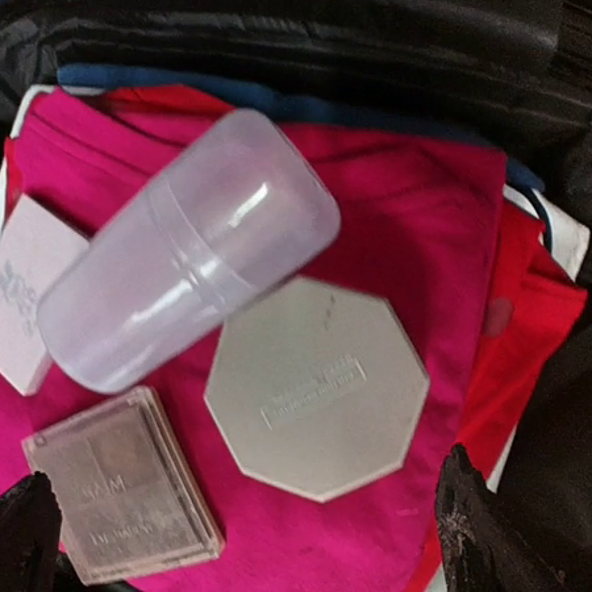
**Question:** Horizontally in the photo, is the path from the beige octagonal compact at column 315, row 388 to the small white box at column 20, row 291 to the right or to the left?
**Answer:** Left.

**Question:** Which lateral side of the fingertips, as seen in the photo, is the square brown compact at column 123, row 486 on?
**Answer:** Left.

**Question:** The beige octagonal compact at column 315, row 388 is the goal: which vertical direction on screen gets the small white box at column 20, row 291 there?
**Answer:** Down.

**Question:** For the square brown compact at column 123, row 486 to reach the small white box at column 20, row 291, which vertical direction in the image does it need to move?
**Answer:** Up.

**Question:** gripper goes 5.2 cm forward, fingertips past the small white box at column 20, row 291?
**Answer:** No.

